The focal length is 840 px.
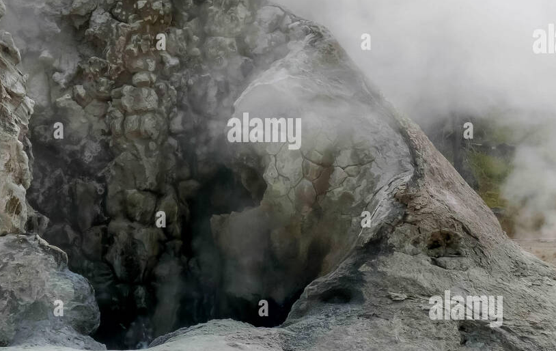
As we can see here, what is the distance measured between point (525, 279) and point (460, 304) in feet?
2.08

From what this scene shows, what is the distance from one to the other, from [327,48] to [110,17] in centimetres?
185

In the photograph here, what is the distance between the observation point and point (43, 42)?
650 cm

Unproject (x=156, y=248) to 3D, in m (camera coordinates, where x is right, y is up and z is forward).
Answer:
(-0.95, -0.57, 6.58)

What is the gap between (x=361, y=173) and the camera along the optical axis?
5404mm

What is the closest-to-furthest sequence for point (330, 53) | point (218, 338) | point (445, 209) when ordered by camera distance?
1. point (218, 338)
2. point (445, 209)
3. point (330, 53)

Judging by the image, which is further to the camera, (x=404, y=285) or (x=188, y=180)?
(x=188, y=180)

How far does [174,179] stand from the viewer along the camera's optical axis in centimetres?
668

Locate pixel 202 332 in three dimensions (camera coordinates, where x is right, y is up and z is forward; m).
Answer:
(-0.39, -0.82, 4.40)

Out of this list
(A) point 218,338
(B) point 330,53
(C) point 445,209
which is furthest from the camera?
(B) point 330,53

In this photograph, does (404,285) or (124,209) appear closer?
(404,285)

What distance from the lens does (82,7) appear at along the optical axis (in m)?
6.57

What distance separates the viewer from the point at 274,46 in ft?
21.2

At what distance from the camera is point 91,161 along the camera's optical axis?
6578 millimetres

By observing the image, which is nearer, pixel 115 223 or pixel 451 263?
pixel 451 263

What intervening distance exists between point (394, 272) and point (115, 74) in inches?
120

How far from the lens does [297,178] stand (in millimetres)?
5578

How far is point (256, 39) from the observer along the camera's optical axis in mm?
6601

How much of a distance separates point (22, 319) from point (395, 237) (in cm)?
208

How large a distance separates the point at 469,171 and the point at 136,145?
2039 cm

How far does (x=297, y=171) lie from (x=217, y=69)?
4.87 feet

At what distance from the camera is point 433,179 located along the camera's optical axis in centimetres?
529

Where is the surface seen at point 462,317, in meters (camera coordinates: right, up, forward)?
(0.96, -0.74, 4.42)
